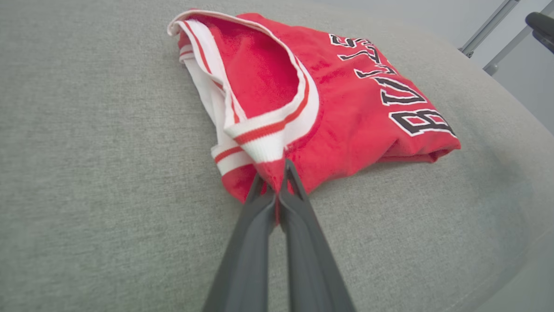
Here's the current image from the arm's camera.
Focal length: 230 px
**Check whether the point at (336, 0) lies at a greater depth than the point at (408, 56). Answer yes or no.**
Yes.

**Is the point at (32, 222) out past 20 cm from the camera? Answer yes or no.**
No.

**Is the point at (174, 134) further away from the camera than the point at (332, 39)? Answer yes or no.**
No.

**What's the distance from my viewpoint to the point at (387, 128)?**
Looking through the camera, the point at (387, 128) is about 16.3 cm away.

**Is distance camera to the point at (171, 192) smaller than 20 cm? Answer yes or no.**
Yes.

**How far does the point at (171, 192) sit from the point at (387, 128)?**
Between the point at (387, 128) and the point at (171, 192), the distance is 15.0 cm.

